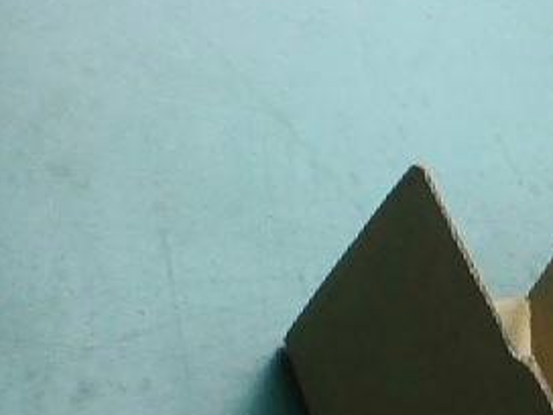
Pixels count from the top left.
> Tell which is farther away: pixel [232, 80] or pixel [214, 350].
pixel [232, 80]
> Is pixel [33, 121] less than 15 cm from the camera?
no
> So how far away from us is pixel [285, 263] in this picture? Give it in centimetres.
36.9
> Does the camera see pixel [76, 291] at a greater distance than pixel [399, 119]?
no
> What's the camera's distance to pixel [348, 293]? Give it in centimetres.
30.3
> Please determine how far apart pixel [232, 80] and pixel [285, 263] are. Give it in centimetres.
9.0
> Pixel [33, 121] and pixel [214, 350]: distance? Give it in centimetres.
10.9
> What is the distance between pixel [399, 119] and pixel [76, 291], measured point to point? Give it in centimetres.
16.8
